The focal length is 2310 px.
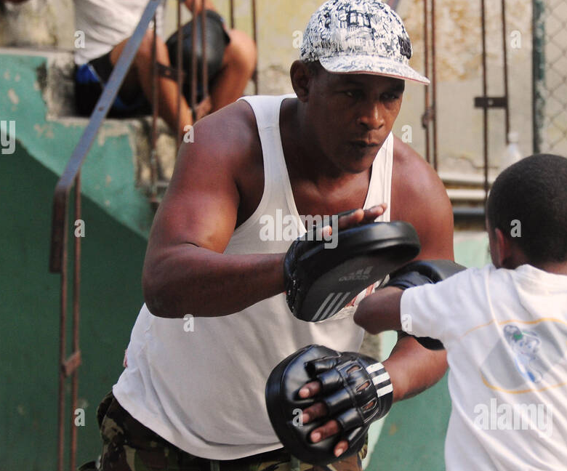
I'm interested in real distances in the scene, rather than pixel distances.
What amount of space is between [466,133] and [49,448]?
3288mm

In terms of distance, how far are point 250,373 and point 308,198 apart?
1.46 feet

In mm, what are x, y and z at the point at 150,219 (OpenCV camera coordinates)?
(-559, -66, 9724)

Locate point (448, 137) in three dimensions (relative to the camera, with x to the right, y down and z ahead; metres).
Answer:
(0.95, -0.56, 13.29)

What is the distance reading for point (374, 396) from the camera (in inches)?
190

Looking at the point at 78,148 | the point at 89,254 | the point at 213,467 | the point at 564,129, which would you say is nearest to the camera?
the point at 213,467

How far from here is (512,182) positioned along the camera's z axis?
4.85m

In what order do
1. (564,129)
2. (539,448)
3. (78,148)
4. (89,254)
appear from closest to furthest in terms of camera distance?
(539,448)
(78,148)
(89,254)
(564,129)

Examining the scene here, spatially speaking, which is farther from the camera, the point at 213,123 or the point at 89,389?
the point at 89,389

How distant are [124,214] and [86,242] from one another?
4.57 feet

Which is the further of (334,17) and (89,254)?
(89,254)

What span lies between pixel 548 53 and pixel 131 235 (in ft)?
10.0

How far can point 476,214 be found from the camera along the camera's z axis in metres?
11.3

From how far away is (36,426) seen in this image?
11.5 meters

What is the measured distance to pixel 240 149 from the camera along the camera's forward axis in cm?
533

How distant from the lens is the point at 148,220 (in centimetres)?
974

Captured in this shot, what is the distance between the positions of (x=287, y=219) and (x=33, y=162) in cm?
600

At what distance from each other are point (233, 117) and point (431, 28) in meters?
6.88

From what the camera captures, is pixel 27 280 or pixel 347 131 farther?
pixel 27 280

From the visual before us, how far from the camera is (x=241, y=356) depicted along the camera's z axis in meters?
5.47

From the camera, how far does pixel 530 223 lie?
4.80m

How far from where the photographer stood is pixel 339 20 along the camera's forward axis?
5181mm

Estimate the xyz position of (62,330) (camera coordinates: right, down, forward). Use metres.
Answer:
(-0.87, 0.37, 9.06)
